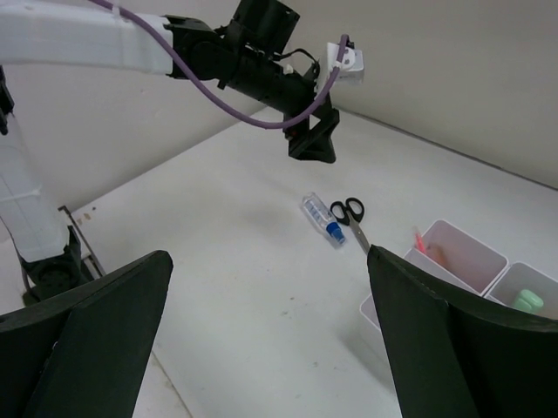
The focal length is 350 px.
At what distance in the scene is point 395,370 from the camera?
0.116 metres

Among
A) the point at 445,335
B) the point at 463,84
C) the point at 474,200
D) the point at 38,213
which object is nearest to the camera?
the point at 445,335

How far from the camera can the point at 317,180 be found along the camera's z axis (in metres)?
0.738

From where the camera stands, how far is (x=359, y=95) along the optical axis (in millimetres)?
902

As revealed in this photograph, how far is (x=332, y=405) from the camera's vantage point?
16.70 inches

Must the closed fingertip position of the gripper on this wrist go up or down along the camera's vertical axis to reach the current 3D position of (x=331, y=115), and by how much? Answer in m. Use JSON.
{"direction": "up", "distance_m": 0.145}

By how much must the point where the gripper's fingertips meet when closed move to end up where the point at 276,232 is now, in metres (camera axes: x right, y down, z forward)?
(-0.002, 0.021, 0.496)

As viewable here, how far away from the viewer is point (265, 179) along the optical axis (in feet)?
2.515

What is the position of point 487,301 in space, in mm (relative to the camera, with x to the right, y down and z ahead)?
(53, 23, 87)

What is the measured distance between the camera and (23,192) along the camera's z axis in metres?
0.425

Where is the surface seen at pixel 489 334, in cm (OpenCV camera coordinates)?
(3.9, 2.3, 6.3)

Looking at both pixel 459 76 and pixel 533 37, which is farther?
pixel 459 76

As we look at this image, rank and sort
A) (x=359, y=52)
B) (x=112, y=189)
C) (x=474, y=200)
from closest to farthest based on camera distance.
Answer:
(x=359, y=52)
(x=474, y=200)
(x=112, y=189)

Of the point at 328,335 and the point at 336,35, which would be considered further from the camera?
the point at 336,35

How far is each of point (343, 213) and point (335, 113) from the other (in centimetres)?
25.0

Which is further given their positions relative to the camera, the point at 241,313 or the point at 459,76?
the point at 459,76

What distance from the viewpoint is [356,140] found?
2.705 ft

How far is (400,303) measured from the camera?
0.362 feet

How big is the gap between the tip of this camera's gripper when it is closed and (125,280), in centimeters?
6.0

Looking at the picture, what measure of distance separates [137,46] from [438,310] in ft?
1.315

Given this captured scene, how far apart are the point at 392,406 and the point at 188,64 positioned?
0.475 meters

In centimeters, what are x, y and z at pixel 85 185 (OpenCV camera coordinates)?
(-45.5, -6.0, 79.9)

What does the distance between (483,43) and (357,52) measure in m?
0.346

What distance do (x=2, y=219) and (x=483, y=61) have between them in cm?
80.2

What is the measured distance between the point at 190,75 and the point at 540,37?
0.550m

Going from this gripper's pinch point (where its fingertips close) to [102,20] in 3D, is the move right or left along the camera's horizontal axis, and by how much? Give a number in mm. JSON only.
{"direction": "left", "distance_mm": 177}

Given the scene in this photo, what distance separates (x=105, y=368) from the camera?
0.311 ft
